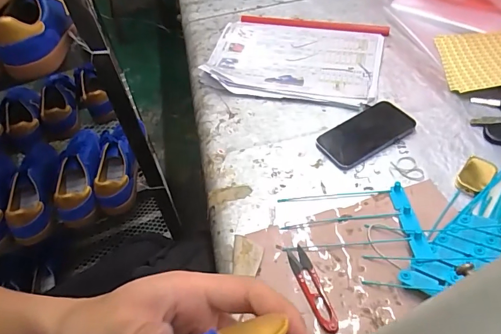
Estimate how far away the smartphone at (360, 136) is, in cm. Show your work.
Opposite edges: (326, 157), (403, 111)
Physical size across the view ≈ 13.7 cm
Size in the image = √((403 - 326)² + (157 - 111)²) = 90 px
Focal length ≈ 390 px
Distance from the camera = focal length · physical size / size in the image = 390 · 13.7 / 90 = 59.4 cm
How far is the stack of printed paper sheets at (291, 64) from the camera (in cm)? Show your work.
Opposite edges: (198, 67), (378, 90)
Physical size across the view ≈ 35.0 cm
Size in the image = √((378 - 198)² + (90 - 67)²) = 181 px
Distance from the camera = focal length · physical size / size in the image = 390 · 35.0 / 181 = 75.4 cm
